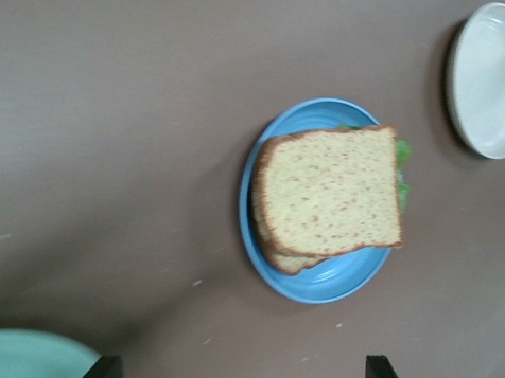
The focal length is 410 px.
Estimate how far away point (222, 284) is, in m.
0.379
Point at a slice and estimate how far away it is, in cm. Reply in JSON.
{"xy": [326, 185], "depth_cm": 35.8}
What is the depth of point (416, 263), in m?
0.523
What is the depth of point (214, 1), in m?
0.352
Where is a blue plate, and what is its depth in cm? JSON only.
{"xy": [337, 277], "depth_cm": 43.6}
